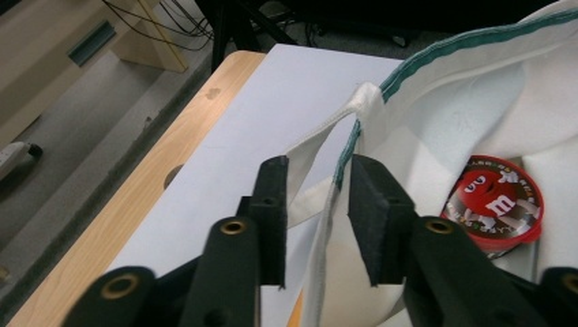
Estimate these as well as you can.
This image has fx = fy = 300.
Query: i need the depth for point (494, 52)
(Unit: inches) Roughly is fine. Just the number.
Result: 7
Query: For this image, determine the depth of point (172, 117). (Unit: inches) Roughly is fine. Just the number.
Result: 57
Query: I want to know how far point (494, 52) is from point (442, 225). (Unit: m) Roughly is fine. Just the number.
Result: 0.17
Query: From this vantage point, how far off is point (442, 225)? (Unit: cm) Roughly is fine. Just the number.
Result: 7
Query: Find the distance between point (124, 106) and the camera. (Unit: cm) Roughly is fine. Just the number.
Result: 152
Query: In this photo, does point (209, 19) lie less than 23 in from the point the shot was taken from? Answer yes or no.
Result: no
